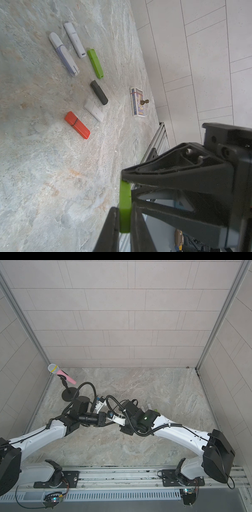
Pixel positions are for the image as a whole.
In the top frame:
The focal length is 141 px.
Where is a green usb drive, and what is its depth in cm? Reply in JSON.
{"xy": [124, 196], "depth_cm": 10.0}
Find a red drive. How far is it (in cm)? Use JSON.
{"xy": [76, 125], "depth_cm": 24.2}
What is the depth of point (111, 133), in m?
0.337
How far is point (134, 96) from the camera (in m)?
0.439
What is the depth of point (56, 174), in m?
0.208
